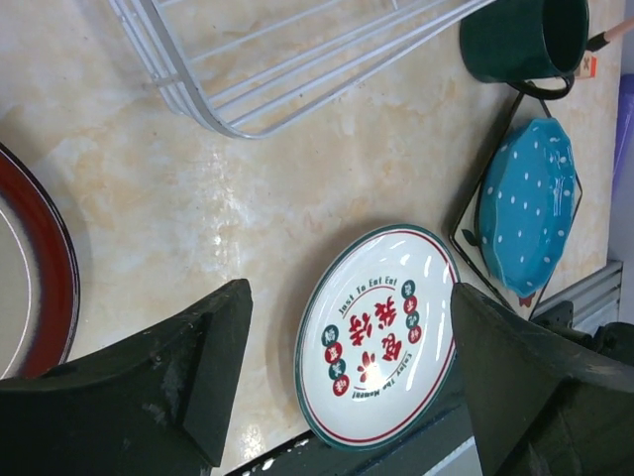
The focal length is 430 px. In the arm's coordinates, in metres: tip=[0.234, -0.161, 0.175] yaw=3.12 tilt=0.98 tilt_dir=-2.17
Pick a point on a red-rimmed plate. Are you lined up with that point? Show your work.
Red-rimmed plate: at (373, 356)
Going straight down, the gripper lands at: (188, 247)
Gap right in the picture ~ 0.163 m
Gap up in the picture ~ -0.111 m
Picture right, in the arm's axes = (cos(yaw), sin(yaw)) = (cos(3.12), sin(3.12)) = (-1.000, 0.022)
Picture up, in the arm's axes = (-sin(yaw), cos(yaw)) = (-0.022, -1.000)
Move = gap right * picture right + gap up * picture up = 0.163 * (-1.000, 0.022) + (-0.111) * (-0.022, -1.000) = (-0.161, 0.115) m
New position = tip + move = (0.234, -0.161) + (-0.161, 0.115) = (0.073, -0.046) m
Distance to move = sqrt((-0.161)**2 + 0.115**2) = 0.198 m
Lined up (within 0.02 m)? 0.198 >= 0.02, so no
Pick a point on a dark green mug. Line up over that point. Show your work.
Dark green mug: at (523, 35)
Going straight down, the gripper lands at: (188, 247)
Gap right in the picture ~ 0.256 m
Gap up in the picture ~ 0.169 m
Picture right, in the arm's axes = (cos(yaw), sin(yaw)) = (cos(3.12), sin(3.12)) = (-1.000, 0.022)
Picture up, in the arm's axes = (-sin(yaw), cos(yaw)) = (-0.022, -1.000)
Move = gap right * picture right + gap up * picture up = 0.256 * (-1.000, 0.022) + 0.169 * (-0.022, -1.000) = (-0.260, -0.163) m
New position = tip + move = (0.234, -0.161) + (-0.260, -0.163) = (-0.026, -0.324) m
Distance to move = sqrt((-0.260)**2 + (-0.163)**2) = 0.307 m
Lined up before the move (within 0.02 m)? 0.307 >= 0.02, so no
